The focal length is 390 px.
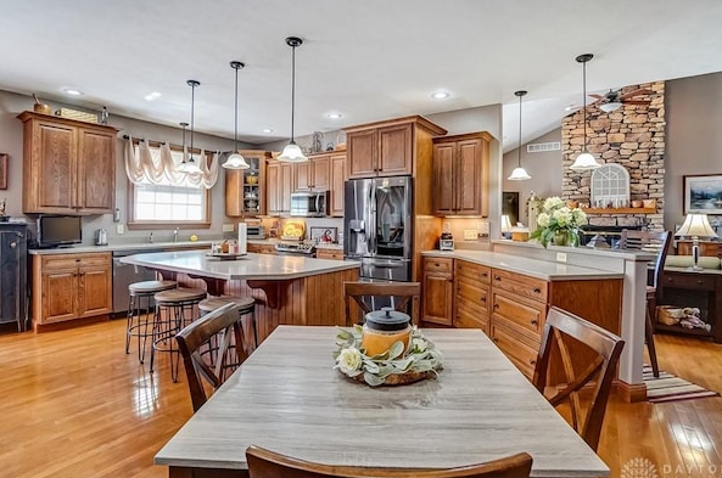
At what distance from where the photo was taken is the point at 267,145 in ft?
23.3

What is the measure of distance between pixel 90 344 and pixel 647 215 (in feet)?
32.2

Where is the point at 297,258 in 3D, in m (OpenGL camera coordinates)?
(-0.60, -0.18, -3.66)

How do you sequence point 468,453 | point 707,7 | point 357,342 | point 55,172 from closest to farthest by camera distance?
1. point 468,453
2. point 357,342
3. point 707,7
4. point 55,172

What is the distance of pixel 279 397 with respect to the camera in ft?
3.49

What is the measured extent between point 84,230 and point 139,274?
2.92 feet

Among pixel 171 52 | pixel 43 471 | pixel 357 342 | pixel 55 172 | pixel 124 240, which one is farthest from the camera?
pixel 124 240

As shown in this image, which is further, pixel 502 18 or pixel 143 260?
pixel 143 260

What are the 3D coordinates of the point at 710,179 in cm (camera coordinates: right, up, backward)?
(709, 121, -771)

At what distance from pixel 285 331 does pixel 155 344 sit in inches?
85.0

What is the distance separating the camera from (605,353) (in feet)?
3.75

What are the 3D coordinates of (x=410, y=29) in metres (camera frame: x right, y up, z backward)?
(0.37, 1.54, -2.81)

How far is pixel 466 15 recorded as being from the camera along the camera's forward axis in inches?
102

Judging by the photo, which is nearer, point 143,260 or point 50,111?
point 143,260

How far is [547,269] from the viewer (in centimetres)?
300

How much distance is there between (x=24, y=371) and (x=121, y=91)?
9.64 ft

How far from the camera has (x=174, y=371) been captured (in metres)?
3.17

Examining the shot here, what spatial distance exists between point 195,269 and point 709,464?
3.35 m

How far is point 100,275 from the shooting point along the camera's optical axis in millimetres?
4672

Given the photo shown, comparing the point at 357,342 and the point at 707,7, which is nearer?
the point at 357,342

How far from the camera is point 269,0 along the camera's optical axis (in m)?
2.46

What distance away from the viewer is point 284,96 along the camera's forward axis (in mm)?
4410

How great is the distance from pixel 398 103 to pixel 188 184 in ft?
11.7
